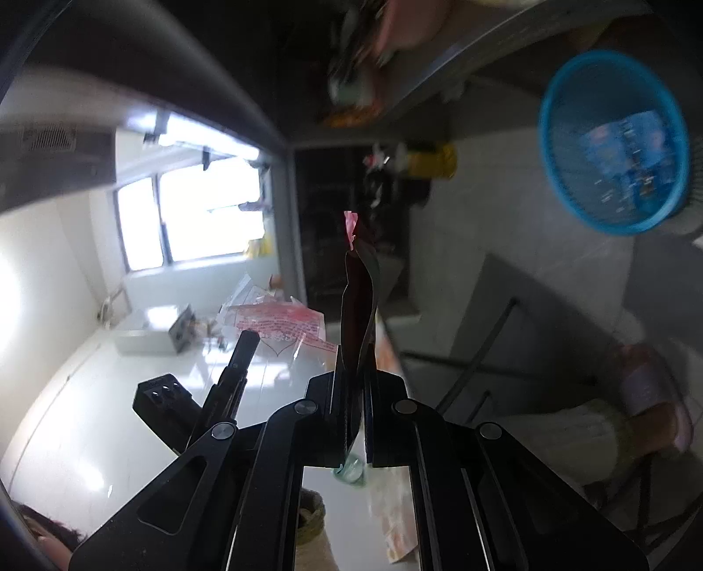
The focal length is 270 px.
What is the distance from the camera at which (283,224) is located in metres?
1.219

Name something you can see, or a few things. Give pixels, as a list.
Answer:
- blue mesh basket (615, 140)

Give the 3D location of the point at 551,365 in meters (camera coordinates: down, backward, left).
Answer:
(0.190, -0.537, -0.485)

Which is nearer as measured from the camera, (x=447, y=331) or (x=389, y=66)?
(x=389, y=66)

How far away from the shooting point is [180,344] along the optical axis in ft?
4.244

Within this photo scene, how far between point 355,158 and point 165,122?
1.311m

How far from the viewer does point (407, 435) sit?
6.8cm

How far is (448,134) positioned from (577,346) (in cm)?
87.2

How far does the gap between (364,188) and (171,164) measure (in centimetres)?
145.9

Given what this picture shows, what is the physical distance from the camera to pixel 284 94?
79.1 centimetres

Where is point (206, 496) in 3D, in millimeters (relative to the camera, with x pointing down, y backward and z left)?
(44, -38, 33)

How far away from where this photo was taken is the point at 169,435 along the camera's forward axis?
0.187 metres

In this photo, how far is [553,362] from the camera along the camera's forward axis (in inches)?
20.75

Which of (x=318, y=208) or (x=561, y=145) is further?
(x=318, y=208)

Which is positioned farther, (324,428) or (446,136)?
(446,136)

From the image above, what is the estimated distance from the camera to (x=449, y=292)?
1.112 metres

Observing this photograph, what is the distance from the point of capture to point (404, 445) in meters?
0.065

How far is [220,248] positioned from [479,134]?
1.823 metres
